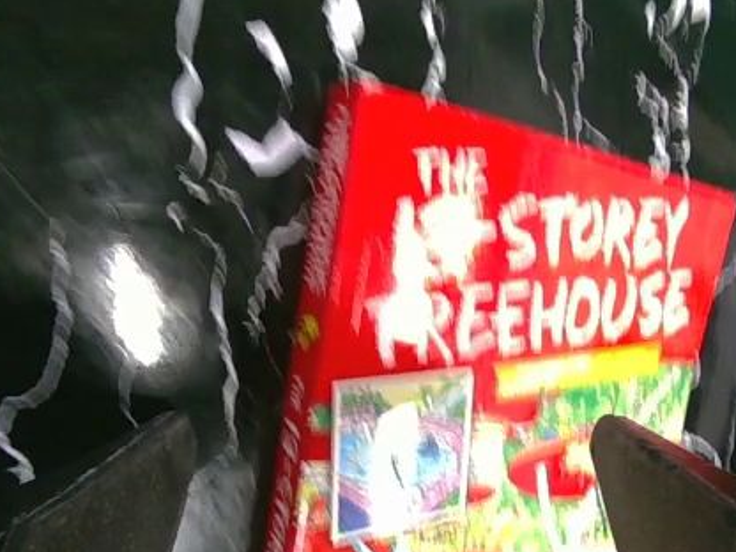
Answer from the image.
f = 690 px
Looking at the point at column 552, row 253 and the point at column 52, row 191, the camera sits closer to the point at column 52, row 191.
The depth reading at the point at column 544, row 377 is 18.0 centimetres.
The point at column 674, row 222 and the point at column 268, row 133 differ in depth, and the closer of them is the point at column 268, row 133.
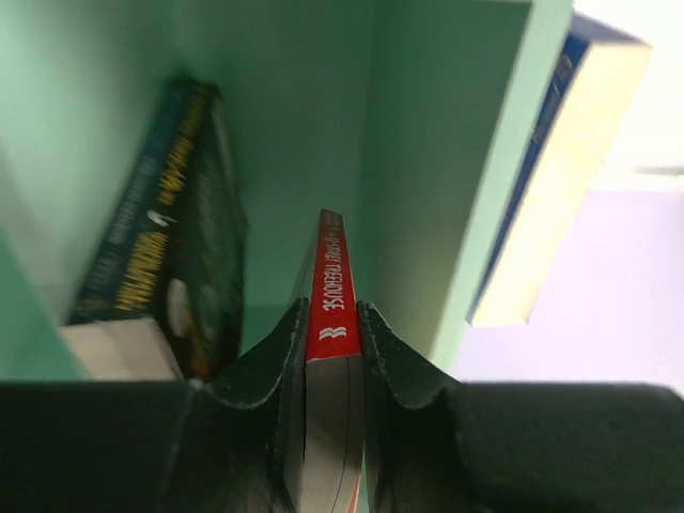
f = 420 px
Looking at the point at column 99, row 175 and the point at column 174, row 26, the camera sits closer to the point at column 99, row 175.
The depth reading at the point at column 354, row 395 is 10.7 centimetres.
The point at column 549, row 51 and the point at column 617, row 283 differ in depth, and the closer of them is the point at column 549, row 51.
